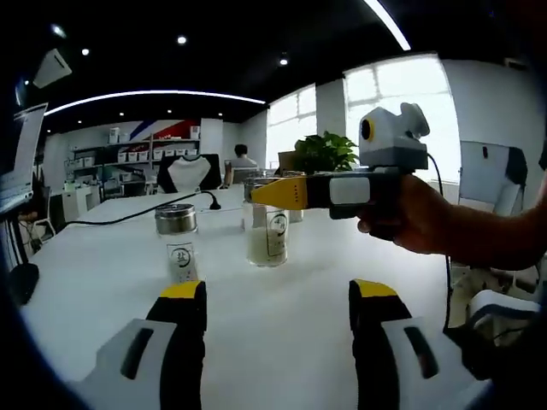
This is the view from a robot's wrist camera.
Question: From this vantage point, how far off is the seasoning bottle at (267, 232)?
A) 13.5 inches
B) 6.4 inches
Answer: B

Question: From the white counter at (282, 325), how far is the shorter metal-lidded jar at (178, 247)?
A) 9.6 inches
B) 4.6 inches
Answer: B

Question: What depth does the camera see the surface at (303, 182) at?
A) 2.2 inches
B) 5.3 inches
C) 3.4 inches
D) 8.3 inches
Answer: B

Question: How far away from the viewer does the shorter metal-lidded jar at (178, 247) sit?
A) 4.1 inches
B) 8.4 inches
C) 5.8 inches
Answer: C

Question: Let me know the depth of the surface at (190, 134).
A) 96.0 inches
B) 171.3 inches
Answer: B

